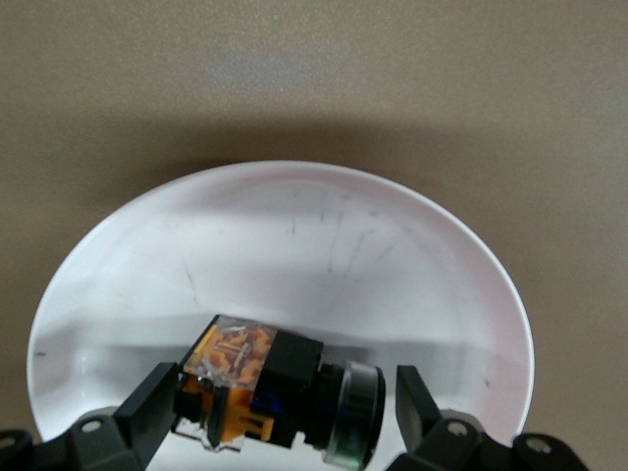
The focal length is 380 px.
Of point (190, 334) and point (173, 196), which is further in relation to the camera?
point (190, 334)

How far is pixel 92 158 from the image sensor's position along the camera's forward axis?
13.0 centimetres

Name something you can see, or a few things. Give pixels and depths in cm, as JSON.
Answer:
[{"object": "orange switch", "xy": [274, 388], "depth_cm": 12.1}, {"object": "small white plate", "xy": [294, 235], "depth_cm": 13.7}]

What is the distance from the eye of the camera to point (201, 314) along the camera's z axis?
146 millimetres

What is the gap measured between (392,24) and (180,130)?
0.255 feet

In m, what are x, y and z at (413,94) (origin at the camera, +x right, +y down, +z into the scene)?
(0.033, -0.048, 0.127)

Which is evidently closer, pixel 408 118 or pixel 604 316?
pixel 408 118

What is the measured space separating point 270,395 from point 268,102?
9.6 centimetres

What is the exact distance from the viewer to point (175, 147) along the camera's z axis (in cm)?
13.0

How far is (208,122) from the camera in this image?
0.128m

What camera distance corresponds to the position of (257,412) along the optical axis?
119 millimetres

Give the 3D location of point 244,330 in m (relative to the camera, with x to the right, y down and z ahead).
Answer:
(-0.027, 0.035, 0.142)

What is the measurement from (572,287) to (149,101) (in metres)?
0.174

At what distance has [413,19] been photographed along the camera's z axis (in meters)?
0.120

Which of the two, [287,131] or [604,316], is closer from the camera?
[287,131]

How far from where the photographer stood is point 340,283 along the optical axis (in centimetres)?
14.4

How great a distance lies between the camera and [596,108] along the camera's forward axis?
13.0 centimetres

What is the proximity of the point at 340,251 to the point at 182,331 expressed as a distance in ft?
0.227
